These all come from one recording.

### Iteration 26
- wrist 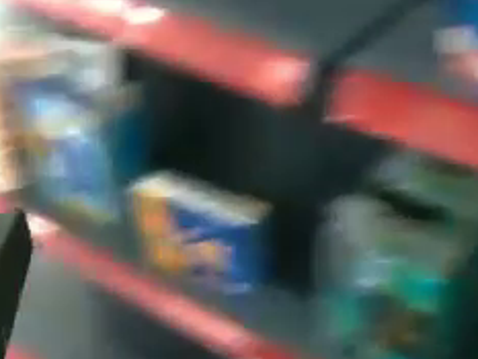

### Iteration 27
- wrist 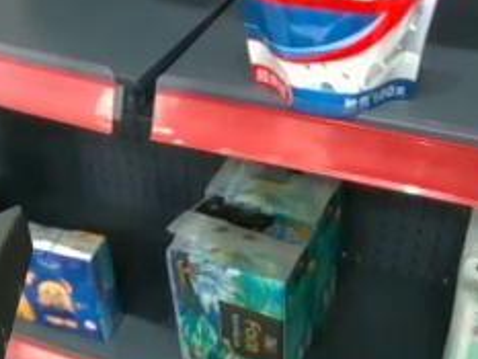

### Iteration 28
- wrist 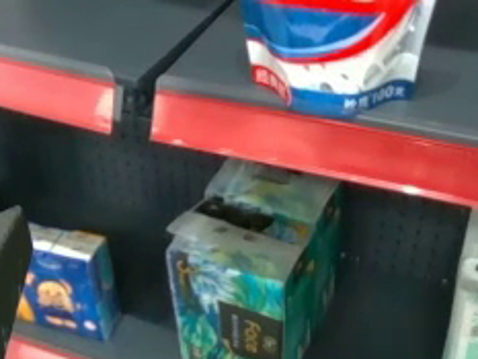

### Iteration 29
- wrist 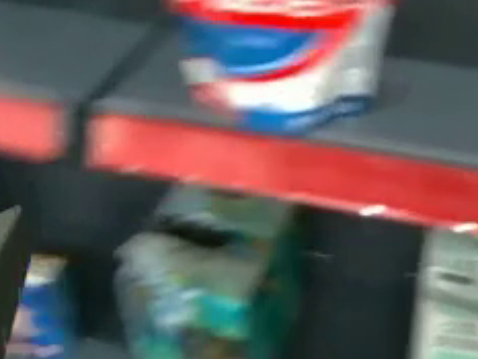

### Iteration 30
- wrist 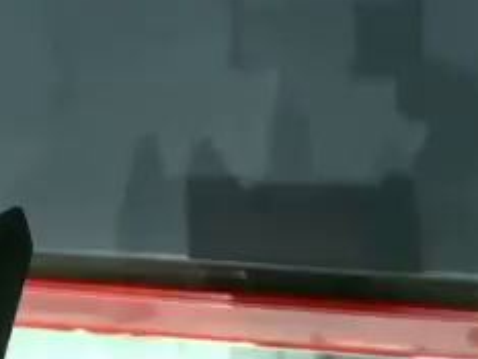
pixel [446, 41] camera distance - 226 millimetres
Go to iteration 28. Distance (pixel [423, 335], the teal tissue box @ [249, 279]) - 289 millimetres
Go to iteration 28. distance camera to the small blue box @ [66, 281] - 748 millimetres
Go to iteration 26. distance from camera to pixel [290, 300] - 821 millimetres
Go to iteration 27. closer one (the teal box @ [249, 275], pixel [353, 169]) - pixel [353, 169]
